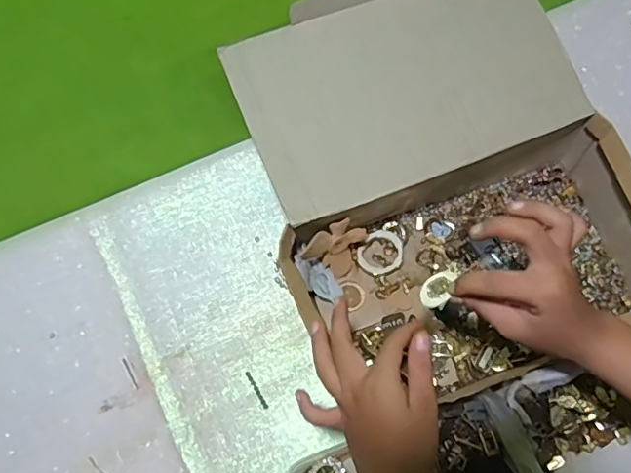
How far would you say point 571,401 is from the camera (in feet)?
1.54

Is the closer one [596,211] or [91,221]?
[596,211]

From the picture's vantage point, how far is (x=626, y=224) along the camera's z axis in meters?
0.52

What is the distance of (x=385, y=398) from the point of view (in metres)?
0.37

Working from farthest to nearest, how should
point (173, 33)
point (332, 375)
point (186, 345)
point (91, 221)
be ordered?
point (91, 221)
point (186, 345)
point (173, 33)
point (332, 375)

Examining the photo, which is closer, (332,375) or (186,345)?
(332,375)

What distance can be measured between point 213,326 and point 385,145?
0.26 meters

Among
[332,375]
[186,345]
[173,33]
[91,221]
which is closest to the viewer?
[332,375]

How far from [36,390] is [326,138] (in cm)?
38.6

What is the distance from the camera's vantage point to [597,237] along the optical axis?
567 millimetres

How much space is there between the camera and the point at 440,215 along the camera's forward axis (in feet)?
1.99

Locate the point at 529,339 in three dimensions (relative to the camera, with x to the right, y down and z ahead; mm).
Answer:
(157, 76, 381)

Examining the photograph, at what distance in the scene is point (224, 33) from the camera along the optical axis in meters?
0.54

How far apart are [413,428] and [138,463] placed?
1.049ft

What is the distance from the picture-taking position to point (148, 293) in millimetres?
617

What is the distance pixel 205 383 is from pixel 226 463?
3.26 inches

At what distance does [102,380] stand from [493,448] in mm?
394

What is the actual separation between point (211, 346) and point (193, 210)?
0.519ft

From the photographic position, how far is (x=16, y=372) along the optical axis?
600 mm

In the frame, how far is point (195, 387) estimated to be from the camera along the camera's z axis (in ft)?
1.87

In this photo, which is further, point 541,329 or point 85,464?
point 85,464

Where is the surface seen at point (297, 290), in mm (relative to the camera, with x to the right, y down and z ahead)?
(-13, 49, 488)

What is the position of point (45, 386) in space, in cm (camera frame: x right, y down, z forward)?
(-26.9, 15.6, 59.2)
